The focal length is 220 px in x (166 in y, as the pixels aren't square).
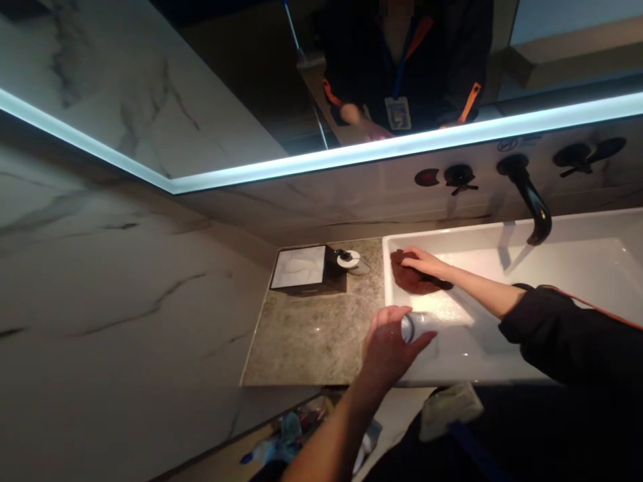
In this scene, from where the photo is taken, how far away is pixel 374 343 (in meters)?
0.304

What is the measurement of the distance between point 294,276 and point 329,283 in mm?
144

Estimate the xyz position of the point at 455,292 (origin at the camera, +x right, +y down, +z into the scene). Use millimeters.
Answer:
(321, 173, 470)

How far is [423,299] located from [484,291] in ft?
0.715

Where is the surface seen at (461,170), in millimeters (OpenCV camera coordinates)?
(266, -185, 370)

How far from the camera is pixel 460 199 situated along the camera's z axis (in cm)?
46.9

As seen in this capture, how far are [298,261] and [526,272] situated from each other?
586mm

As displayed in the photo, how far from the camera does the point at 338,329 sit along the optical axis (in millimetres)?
607

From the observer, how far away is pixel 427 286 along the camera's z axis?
1.549ft

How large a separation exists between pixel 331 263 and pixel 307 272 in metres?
0.129

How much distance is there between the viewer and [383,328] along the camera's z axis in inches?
12.25

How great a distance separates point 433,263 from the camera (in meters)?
0.393

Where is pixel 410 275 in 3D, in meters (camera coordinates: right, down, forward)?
(0.199, 0.106, 0.470)

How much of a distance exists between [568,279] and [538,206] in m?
0.322

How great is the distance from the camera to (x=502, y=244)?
0.441m

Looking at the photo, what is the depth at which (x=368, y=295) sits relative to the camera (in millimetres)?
618

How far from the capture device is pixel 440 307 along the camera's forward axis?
46.3 cm
